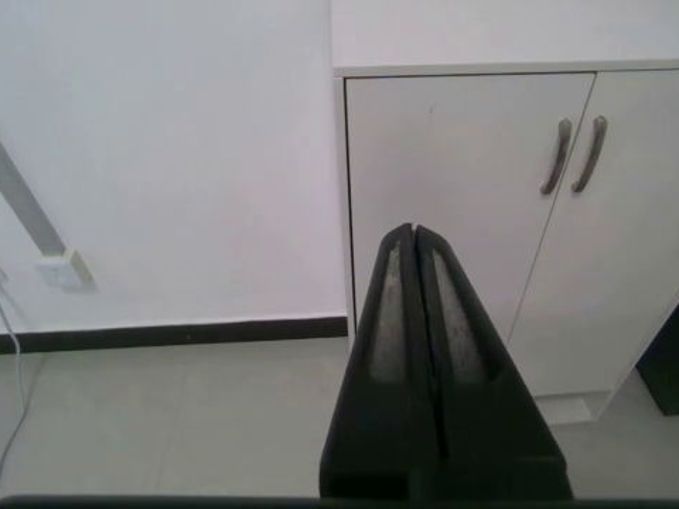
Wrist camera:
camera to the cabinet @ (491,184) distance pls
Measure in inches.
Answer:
23.1 in.
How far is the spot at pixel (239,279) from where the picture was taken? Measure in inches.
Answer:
45.0 in.
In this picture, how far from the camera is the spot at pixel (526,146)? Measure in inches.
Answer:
21.6 in.
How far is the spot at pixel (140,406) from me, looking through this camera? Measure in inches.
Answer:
46.3 in.
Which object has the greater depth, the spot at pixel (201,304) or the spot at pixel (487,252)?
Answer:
The spot at pixel (201,304).
